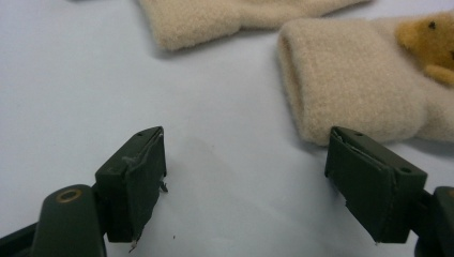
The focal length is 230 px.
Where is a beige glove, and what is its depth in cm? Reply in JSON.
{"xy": [353, 91], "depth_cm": 9.9}
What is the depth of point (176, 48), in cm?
13.3
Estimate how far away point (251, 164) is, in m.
0.11
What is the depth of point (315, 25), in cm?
11.9
